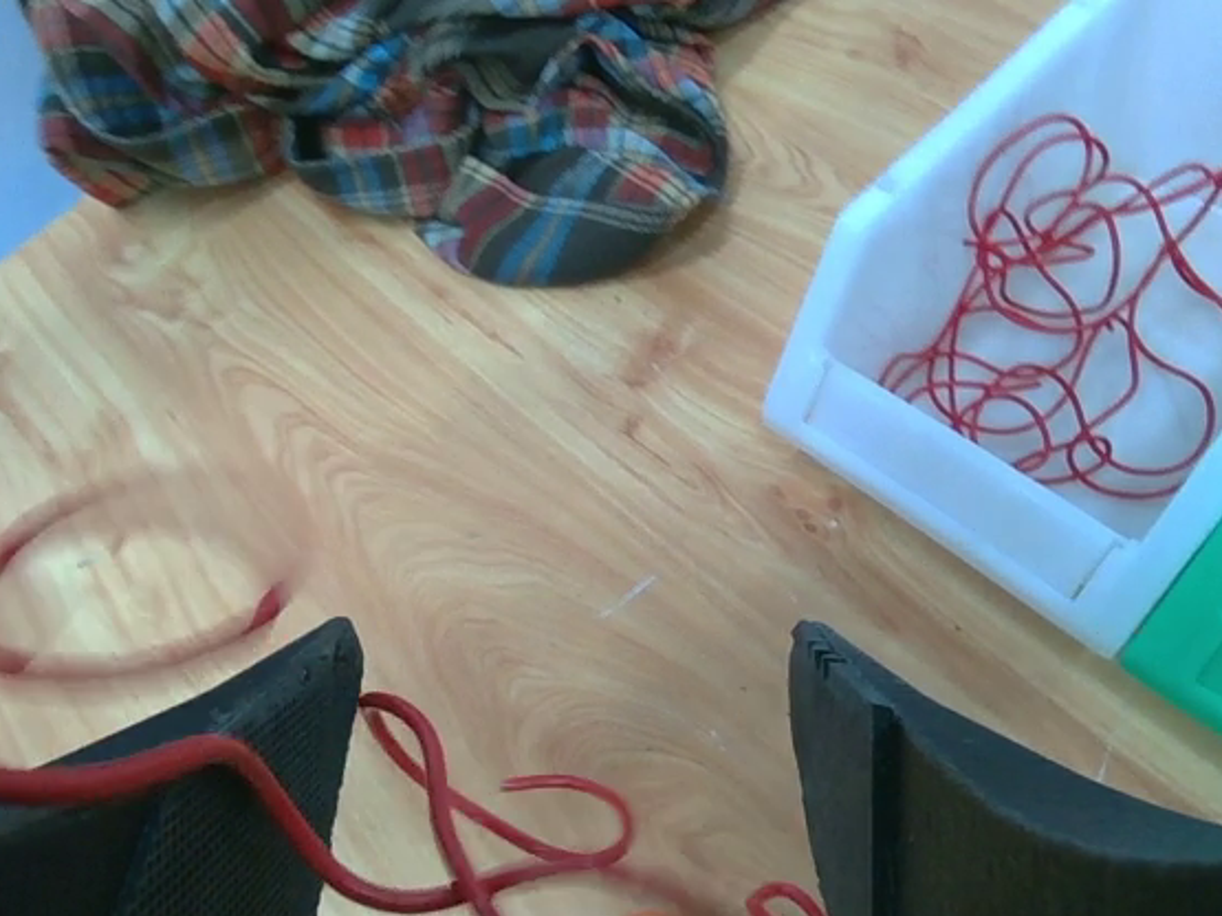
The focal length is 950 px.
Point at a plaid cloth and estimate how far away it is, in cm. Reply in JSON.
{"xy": [496, 120], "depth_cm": 39.2}
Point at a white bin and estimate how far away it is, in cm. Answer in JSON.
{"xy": [1196, 78], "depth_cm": 29.0}
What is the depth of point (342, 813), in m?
0.30
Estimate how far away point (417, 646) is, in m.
0.32
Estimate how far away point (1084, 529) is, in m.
0.24
